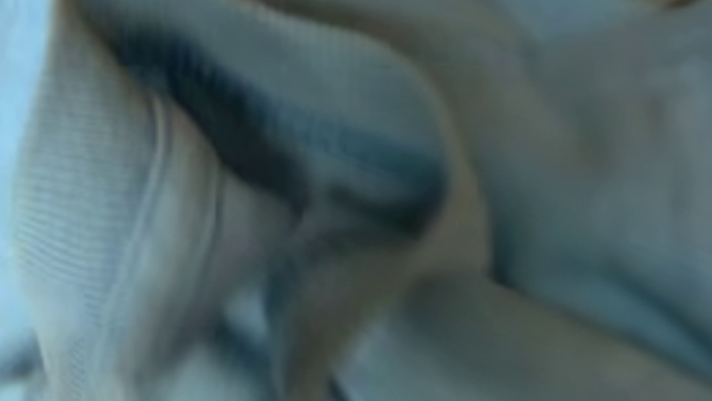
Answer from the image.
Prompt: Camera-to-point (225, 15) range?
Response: roughly 16.0 centimeters

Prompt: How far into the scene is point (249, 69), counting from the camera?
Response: roughly 16.3 centimeters

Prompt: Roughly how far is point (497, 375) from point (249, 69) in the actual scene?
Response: roughly 7.3 centimeters

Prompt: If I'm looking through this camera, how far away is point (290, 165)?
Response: roughly 16.8 centimeters

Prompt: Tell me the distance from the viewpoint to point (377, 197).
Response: roughly 16.9 centimeters

